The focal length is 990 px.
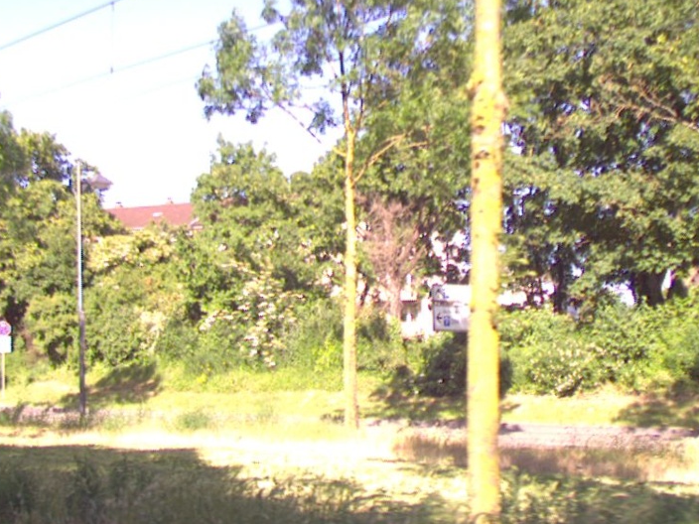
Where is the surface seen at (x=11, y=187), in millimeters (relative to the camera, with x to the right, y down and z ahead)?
(-10235, -2174, 29806)

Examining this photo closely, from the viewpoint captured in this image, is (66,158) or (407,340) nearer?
(407,340)

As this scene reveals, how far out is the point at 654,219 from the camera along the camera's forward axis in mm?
27199

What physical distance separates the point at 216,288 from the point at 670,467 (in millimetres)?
28074

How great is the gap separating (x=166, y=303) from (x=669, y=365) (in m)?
22.9

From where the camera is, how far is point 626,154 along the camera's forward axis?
29.5 meters

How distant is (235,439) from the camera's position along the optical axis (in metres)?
17.9

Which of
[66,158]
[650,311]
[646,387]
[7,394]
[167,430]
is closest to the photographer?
[167,430]

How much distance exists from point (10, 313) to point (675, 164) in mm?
33608

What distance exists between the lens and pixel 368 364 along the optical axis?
106ft

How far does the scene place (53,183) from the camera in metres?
50.5

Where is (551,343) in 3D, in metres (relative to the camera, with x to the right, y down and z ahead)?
(5.57, 2.24, 27.64)

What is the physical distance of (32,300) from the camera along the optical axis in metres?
43.4

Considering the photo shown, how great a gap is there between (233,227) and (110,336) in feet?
27.0

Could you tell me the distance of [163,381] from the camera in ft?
126

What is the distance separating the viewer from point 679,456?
542 inches

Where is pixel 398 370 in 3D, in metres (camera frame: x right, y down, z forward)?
(1.56, 3.43, 31.90)

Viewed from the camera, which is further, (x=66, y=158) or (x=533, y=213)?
(x=66, y=158)

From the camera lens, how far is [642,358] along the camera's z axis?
1047 inches

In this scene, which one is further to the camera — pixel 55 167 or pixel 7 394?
pixel 55 167

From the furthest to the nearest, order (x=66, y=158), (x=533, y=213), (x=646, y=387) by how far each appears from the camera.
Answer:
(x=66, y=158) > (x=533, y=213) > (x=646, y=387)

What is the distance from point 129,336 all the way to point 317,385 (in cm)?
1153

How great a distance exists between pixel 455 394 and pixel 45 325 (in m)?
21.2
